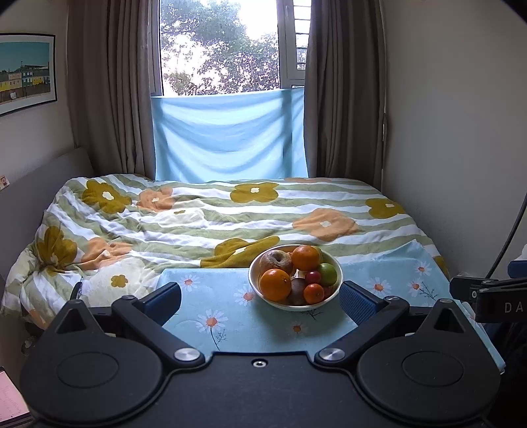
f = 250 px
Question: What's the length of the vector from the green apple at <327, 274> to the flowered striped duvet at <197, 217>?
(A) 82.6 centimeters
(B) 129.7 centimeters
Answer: A

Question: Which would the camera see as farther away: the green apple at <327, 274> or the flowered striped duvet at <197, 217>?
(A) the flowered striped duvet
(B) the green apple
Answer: A

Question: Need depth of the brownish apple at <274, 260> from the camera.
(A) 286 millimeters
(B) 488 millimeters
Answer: B

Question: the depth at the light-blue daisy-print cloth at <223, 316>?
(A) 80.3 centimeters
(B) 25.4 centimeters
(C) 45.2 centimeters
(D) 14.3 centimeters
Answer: C

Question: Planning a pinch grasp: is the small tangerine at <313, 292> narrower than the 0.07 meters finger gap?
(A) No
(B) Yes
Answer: B

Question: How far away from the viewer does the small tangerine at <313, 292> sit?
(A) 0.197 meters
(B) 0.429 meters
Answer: B

